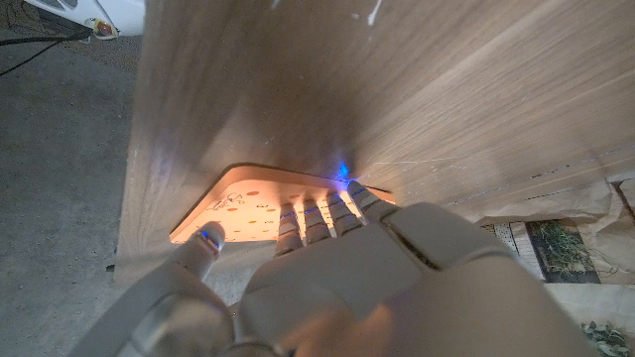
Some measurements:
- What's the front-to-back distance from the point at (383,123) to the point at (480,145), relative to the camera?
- ~53 mm
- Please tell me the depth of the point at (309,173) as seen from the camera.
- ~147 mm
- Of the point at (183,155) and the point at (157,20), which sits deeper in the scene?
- the point at (183,155)
